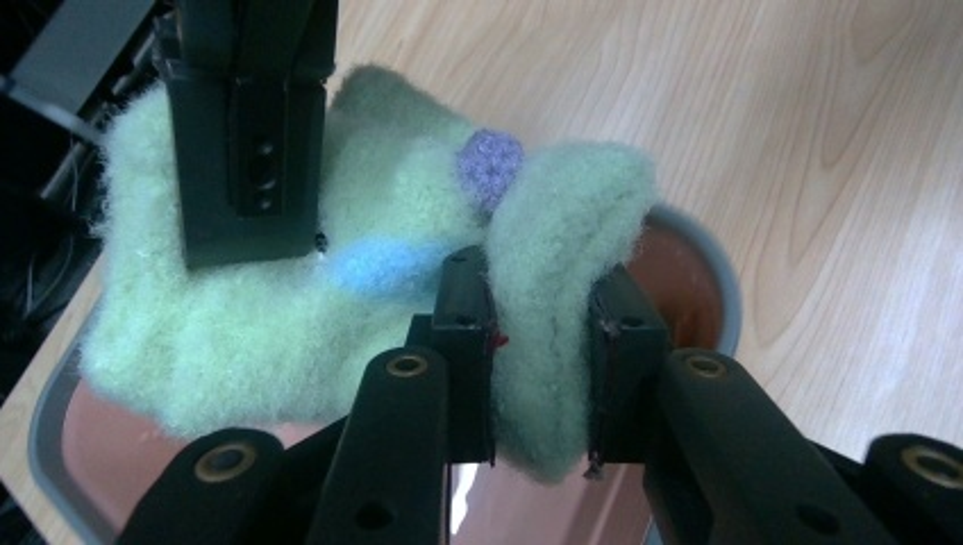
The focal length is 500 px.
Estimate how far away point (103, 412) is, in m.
0.25
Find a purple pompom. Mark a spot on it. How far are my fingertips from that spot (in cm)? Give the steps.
Where the fingertips would meet: pixel (523, 305), depth: about 11.4 cm
Purple pompom: pixel (493, 153), depth: about 9.5 cm
Ahead = object depth - fingertip depth = 9.5 - 11.4 = -1.9 cm
Right of the fingertips: about -0.7 cm
Down from the fingertips: about -3.0 cm
Straight-line distance = sqrt(ahead^2 + right^2 + down^2) = sqrt((-1.9)^2 + (-0.7)^2 + (-3.0)^2) = 3.6 cm
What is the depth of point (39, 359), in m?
0.39
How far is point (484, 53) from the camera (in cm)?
32.9
